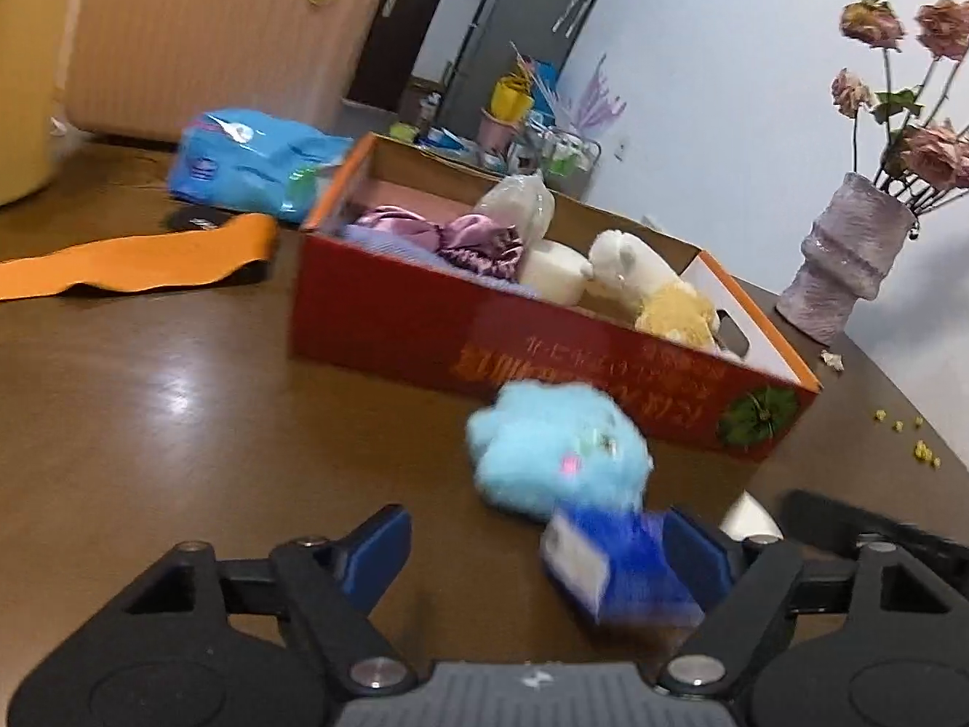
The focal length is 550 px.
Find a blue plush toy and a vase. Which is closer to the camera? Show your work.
Blue plush toy: at (561, 452), depth ~ 23.4 cm
Vase: at (848, 259), depth ~ 64.1 cm
Compare the depths: 23.4 < 64.1
Answer: blue plush toy
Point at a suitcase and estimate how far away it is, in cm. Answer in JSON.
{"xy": [215, 19], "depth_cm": 33.1}
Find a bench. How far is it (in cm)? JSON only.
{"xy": [142, 404], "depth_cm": 19.3}
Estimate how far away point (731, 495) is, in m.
0.32
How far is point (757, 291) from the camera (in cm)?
79.6
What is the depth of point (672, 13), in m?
1.68
